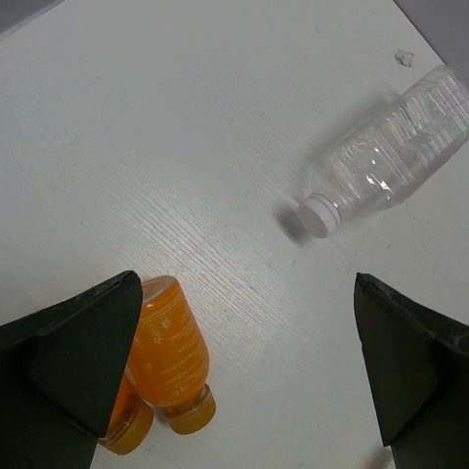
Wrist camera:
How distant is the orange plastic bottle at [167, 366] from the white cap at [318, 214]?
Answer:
about 0.176 m
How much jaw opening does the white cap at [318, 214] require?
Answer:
about 0.037 m
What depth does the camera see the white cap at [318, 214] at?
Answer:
about 0.339 m
